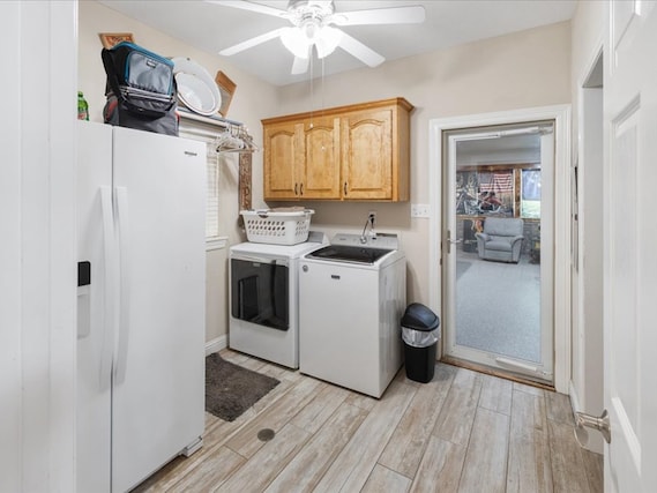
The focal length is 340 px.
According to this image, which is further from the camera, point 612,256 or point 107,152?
point 107,152

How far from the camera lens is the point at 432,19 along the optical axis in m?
2.39

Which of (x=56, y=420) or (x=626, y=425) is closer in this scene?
(x=56, y=420)

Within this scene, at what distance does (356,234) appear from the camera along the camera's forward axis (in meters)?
3.26

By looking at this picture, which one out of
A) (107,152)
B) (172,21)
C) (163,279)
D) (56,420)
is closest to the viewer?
(56,420)

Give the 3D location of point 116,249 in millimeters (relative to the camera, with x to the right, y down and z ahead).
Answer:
(-869, 14, 1358)

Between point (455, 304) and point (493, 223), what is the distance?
75 centimetres

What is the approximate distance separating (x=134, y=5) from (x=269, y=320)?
242 centimetres

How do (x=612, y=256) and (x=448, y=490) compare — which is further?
(x=448, y=490)

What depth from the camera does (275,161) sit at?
3346 millimetres

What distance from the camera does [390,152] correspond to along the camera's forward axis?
2767 mm

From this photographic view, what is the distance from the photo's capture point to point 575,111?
2.26 meters

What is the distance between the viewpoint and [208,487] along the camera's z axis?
5.28 ft

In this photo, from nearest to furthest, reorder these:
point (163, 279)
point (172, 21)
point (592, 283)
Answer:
point (163, 279) < point (592, 283) < point (172, 21)

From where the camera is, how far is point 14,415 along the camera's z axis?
0.45m

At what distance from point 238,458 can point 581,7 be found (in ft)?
10.6

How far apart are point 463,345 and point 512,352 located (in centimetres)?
36

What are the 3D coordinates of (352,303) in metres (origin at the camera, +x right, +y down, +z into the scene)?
(0.17, 0.40, 2.46)

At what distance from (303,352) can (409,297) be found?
3.48 ft

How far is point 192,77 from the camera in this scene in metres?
2.50

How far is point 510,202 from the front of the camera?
2.73m

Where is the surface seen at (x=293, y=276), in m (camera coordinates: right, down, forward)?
(-0.28, 0.24, 2.71)

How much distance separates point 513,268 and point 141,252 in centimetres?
268
